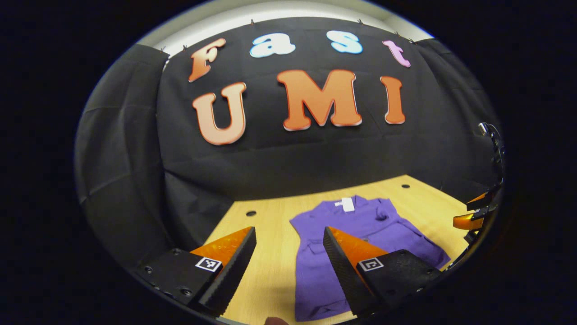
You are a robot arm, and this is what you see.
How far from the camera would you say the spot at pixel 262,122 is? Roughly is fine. 26 inches
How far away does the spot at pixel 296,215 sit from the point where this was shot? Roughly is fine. 25 inches
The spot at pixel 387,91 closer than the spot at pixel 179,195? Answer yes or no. yes
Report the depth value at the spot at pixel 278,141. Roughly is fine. 27 inches
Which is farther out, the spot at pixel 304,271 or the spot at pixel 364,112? the spot at pixel 364,112
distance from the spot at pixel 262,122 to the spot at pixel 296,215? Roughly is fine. 21 inches
